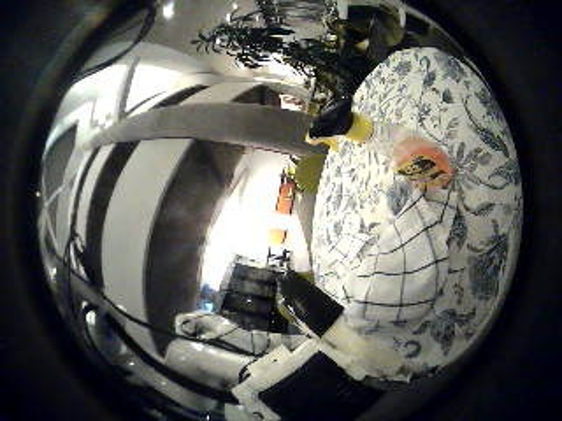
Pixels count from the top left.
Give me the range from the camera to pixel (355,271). 0.236 metres.
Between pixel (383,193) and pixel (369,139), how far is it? 0.225 metres.
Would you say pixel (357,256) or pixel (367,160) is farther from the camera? Pixel (367,160).
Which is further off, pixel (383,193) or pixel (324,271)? Pixel (324,271).
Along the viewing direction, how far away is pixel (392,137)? 0.110 metres.
